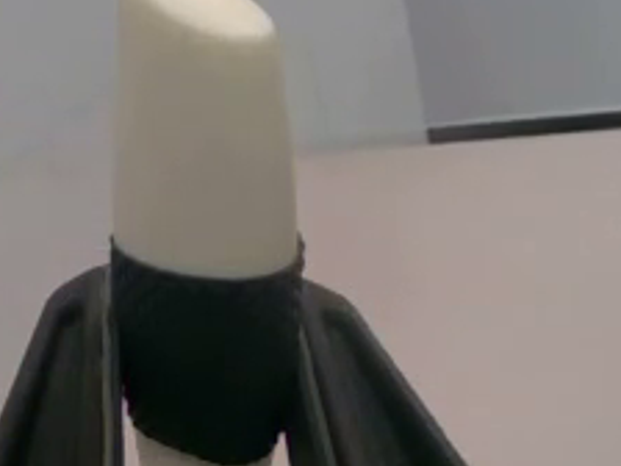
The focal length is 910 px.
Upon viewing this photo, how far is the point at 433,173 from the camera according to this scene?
989mm

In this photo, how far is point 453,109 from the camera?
2116 mm

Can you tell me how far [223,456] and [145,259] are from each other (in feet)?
0.093

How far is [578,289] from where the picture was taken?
74.4 centimetres

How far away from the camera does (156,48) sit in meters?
0.088

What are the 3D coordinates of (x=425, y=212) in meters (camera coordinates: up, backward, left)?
(0.017, -0.915, -0.106)

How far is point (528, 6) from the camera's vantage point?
78.96 inches

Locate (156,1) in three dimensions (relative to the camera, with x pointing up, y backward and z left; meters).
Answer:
(0.022, -0.088, 0.015)

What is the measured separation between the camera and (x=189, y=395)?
0.336 ft

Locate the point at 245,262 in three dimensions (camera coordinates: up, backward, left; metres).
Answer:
(-0.003, -0.097, 0.007)

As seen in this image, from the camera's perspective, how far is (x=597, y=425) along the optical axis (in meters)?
0.599

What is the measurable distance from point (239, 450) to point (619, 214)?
77.3 centimetres

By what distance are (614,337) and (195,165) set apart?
0.636 metres

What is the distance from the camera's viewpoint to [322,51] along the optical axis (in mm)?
1285

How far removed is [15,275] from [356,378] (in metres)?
0.612

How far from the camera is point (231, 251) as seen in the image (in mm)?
96
